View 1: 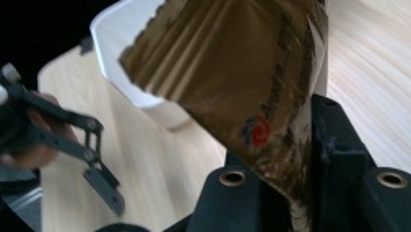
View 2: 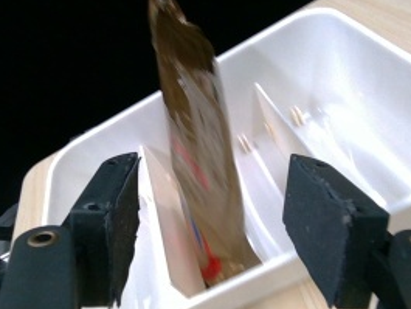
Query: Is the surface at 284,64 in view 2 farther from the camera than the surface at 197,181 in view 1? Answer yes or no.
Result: No
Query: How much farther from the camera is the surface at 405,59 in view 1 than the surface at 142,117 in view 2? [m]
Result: 0.049
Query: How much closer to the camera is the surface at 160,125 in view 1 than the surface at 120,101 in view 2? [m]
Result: 0.730
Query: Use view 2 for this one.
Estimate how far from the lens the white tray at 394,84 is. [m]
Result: 0.198
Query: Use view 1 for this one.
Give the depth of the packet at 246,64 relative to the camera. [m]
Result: 0.062
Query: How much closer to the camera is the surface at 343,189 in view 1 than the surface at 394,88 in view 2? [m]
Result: 0.127
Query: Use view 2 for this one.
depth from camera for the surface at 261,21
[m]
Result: 1.086
